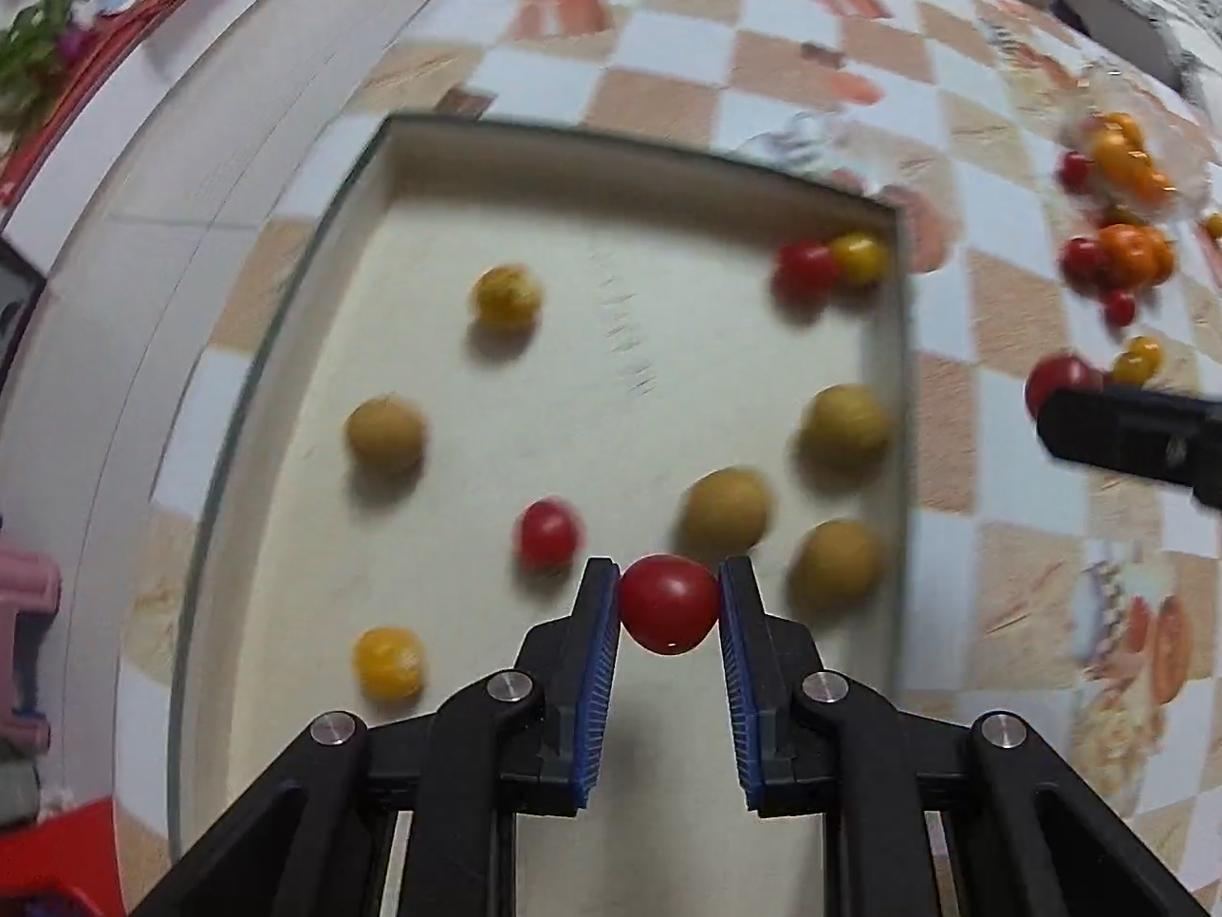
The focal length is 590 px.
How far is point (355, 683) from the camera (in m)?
0.153
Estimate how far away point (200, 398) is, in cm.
17.5
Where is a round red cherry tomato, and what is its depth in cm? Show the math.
Location: (669, 603)
Endpoints: (669, 554), (669, 655)
Span in the image = 655 - 554 = 101 px
True span ~ 2.1 cm
Depth = focal length * true span / span in the image = 590 * 2.1 / 101 = 12.3 cm
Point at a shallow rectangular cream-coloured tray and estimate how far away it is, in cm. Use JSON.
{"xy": [569, 157], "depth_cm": 20.7}
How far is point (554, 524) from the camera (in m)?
0.163
